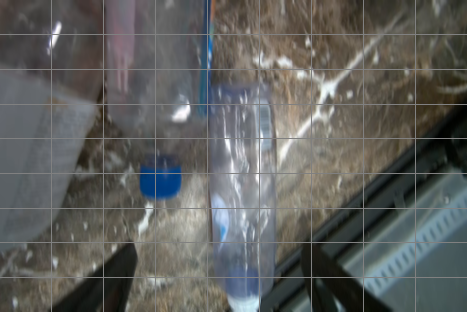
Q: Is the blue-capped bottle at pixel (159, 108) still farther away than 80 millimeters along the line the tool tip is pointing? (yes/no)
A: no
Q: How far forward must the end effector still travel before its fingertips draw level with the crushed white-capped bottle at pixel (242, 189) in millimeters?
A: 39
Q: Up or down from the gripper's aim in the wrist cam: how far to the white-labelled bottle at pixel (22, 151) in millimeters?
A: up by 45
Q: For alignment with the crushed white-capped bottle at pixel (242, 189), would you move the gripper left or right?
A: right
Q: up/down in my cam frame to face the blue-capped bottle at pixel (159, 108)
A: up
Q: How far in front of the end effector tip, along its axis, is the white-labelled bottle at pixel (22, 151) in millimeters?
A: 25
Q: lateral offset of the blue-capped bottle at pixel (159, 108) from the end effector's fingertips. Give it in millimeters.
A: left by 32
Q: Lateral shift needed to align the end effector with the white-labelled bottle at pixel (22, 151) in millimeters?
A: left by 105
